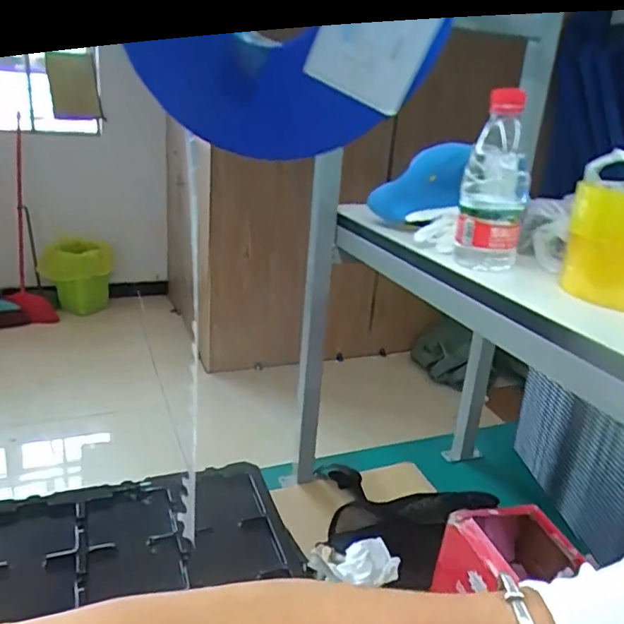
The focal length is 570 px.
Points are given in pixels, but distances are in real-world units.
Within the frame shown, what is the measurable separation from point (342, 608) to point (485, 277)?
0.374m

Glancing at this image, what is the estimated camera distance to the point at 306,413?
3.076 feet

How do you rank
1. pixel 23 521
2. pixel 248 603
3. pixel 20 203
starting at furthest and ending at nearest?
pixel 20 203 > pixel 23 521 > pixel 248 603

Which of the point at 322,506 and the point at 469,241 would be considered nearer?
the point at 469,241

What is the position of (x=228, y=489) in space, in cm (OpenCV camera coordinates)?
(-10.4, 22.2, 70.7)

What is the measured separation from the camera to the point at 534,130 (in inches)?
31.43

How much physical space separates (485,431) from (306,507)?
1.346 feet

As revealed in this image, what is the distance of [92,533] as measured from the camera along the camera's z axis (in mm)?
691

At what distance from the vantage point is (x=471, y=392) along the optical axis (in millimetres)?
981

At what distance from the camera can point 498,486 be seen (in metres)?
1.067

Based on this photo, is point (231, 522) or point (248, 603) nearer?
point (248, 603)

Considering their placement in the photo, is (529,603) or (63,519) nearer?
(529,603)

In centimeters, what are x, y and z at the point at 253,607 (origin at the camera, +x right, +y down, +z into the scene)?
(-2.8, 14.1, 27.1)

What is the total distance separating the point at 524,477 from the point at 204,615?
96.0cm

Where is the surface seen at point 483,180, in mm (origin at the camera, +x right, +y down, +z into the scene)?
(159, -122, 526)

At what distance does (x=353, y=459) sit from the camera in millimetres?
1066

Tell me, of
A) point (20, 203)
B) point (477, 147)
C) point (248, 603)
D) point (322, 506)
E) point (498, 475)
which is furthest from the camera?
point (20, 203)

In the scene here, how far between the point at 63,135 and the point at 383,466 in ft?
5.518

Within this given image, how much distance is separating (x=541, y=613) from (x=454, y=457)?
0.811 m

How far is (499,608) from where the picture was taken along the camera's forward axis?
0.952ft

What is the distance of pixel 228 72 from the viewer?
0.924ft

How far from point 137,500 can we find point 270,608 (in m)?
0.482

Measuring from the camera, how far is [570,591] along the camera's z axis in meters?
0.298
